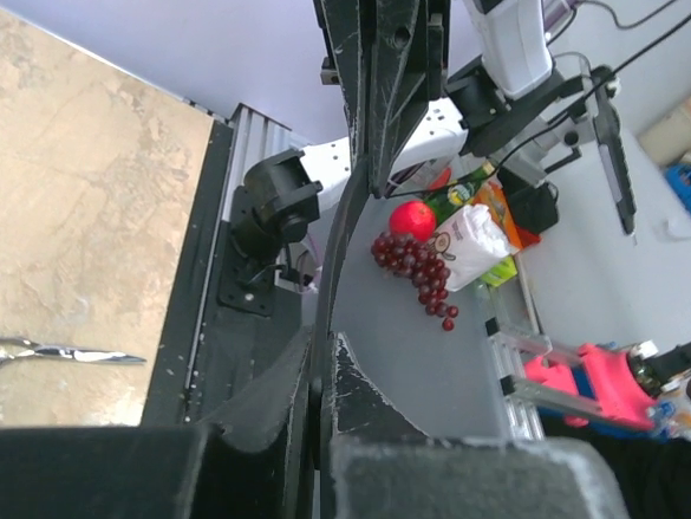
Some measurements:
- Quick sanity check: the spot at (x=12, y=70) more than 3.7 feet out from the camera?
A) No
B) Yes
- A) No
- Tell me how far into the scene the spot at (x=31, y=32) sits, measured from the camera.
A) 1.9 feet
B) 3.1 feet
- A) 1.9 feet
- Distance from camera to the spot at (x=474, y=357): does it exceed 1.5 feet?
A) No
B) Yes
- B) Yes
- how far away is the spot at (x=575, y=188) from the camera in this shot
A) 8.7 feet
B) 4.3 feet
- A) 8.7 feet
